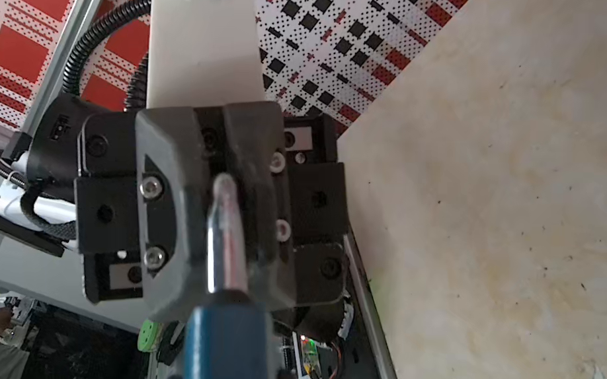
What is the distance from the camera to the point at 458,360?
0.43m

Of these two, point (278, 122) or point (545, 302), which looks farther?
point (545, 302)

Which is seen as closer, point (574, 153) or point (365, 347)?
point (574, 153)

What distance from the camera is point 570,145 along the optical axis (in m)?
0.43

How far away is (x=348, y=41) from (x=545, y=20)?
0.26 m

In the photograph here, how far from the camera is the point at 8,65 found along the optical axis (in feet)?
1.98

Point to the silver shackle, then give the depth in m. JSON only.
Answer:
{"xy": [223, 236], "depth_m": 0.081}

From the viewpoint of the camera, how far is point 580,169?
16.38 inches

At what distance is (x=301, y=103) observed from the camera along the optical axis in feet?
2.42

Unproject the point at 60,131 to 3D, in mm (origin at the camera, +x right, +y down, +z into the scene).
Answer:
(-128, -29, 213)

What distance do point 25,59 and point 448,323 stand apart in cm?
64.5

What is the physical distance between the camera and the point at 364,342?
1.676 feet

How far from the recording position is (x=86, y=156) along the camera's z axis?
0.15 metres

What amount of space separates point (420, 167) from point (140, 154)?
454 mm

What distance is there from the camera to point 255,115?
14.0 cm

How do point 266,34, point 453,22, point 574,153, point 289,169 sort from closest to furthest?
point 289,169 < point 574,153 < point 453,22 < point 266,34

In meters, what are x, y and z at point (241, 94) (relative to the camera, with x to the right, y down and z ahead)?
(-0.026, -0.036, 0.175)

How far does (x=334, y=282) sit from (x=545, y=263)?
11.77 inches
